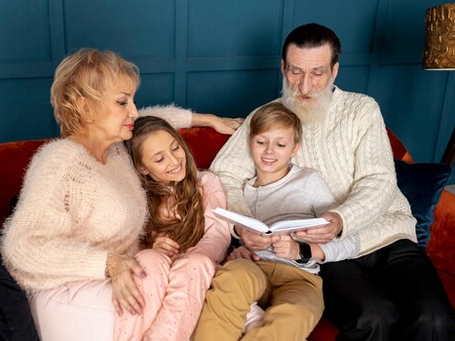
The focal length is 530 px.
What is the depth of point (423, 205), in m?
2.201
